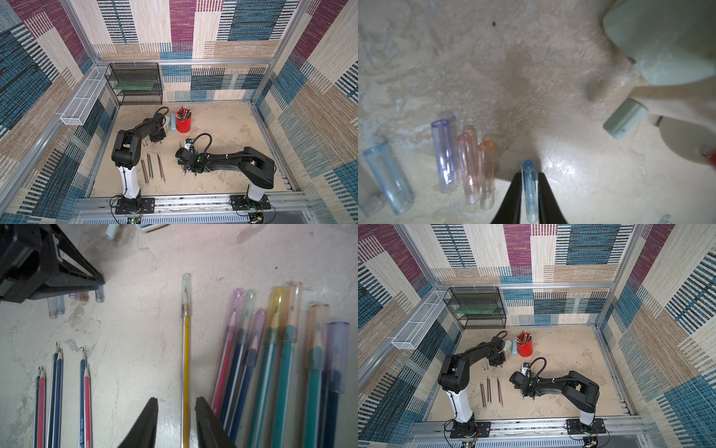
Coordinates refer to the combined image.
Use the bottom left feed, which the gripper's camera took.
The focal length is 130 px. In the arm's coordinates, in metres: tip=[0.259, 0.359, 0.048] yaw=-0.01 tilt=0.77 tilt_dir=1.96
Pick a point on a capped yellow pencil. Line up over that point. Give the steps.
Capped yellow pencil: pixel (186, 369)
Going straight down, the gripper lands at: (187, 398)
Offset right in the image ≈ -0.001 m
Offset up in the image ≈ 0.025 m
Image right, in the arm's axes = (cos(yaw), sin(yaw)) = (cos(-0.01), sin(-0.01)) = (1.000, -0.010)
Image up, in the arm's axes = (-sin(yaw), cos(yaw)) = (0.010, 1.000)
Move = offset right · image right + offset up · image up = -0.001 · (1.000, -0.010) + 0.025 · (0.010, 1.000) = (-0.001, 0.025) m
New position = tip + move = (0.259, 0.359) + (-0.001, 0.025) = (0.258, 0.384) m
Length of the move = √((-0.001)² + 0.025²) = 0.025 m
Already lined up (within 0.02 m)? 0.025 ≥ 0.02, so no
